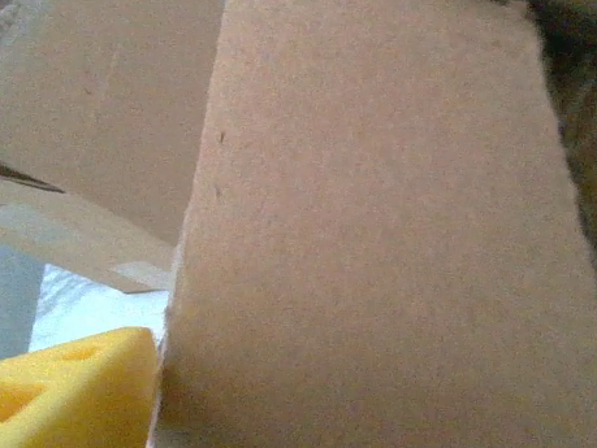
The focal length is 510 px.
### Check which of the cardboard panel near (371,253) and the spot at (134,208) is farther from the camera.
The spot at (134,208)

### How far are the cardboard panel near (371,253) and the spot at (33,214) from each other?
30.7 cm

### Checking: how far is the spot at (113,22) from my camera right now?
33.7 cm

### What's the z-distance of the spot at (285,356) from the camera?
7.2 cm

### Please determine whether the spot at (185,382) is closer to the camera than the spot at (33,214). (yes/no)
Yes

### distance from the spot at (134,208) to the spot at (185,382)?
27.7 cm

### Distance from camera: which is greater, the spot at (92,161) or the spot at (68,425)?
The spot at (92,161)

